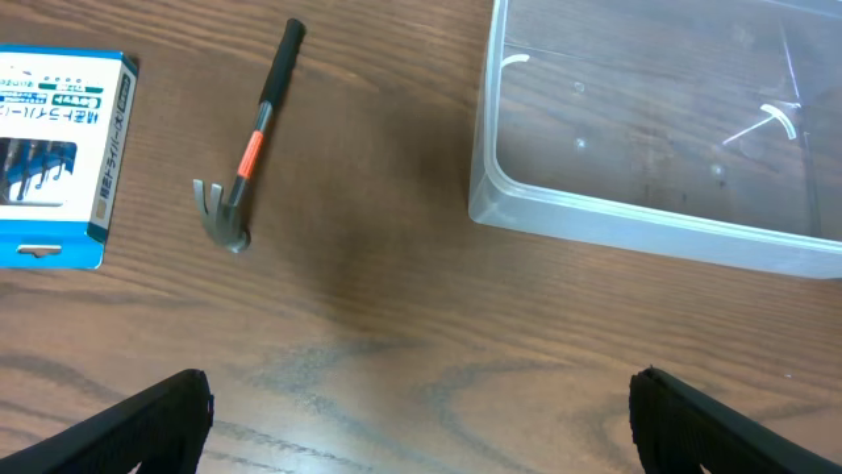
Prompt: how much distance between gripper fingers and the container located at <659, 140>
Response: 34.5 cm.

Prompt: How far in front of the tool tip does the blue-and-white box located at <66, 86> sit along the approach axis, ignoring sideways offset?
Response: 22.7 cm.

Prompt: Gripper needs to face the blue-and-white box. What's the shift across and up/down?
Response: Left 23.8 cm, up 3.8 cm.

